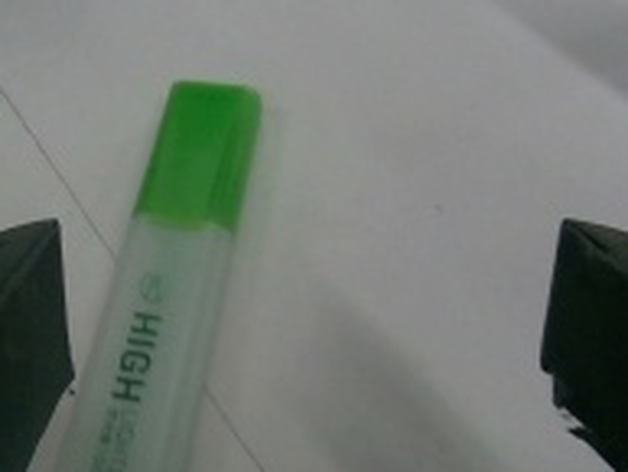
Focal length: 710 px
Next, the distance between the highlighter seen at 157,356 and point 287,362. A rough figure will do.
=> 1 inch.
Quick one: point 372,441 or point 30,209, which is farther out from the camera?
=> Point 30,209.
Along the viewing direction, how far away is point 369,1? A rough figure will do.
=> 8 inches.
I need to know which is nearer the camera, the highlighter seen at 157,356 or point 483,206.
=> The highlighter seen at 157,356.
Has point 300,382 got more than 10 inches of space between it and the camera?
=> No.
